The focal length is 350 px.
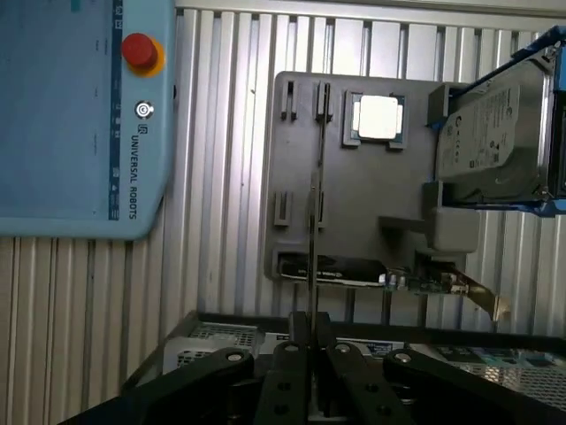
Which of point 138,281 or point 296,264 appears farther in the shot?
point 138,281

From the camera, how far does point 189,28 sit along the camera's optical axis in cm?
36.7

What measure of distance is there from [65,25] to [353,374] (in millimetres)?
398

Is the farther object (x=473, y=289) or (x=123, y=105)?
(x=123, y=105)

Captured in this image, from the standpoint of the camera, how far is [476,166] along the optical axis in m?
0.29

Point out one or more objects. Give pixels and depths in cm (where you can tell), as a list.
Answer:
- tabletop (220, 266): 37.2 cm
- processor chip (379, 116): 34.9 cm
- red button (139, 51): 30.6 cm
- ram (314, 203)
- expansion card (354, 274): 29.3 cm
- tray (354, 203): 36.3 cm

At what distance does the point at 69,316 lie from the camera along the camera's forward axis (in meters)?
0.37

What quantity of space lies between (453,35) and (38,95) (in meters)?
0.43

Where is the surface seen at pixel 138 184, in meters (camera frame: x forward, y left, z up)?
(0.329, 0.137, 0.030)

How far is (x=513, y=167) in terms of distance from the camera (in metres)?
0.24

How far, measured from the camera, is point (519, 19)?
1.213ft

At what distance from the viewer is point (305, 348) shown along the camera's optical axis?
11.1 cm

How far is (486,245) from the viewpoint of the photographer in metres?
0.38

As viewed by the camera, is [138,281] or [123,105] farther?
[138,281]

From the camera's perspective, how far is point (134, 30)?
324 millimetres

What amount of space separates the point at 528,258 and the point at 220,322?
0.34m

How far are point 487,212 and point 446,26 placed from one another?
0.677 ft

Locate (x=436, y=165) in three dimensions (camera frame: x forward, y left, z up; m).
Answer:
(0.355, -0.158, 0.053)
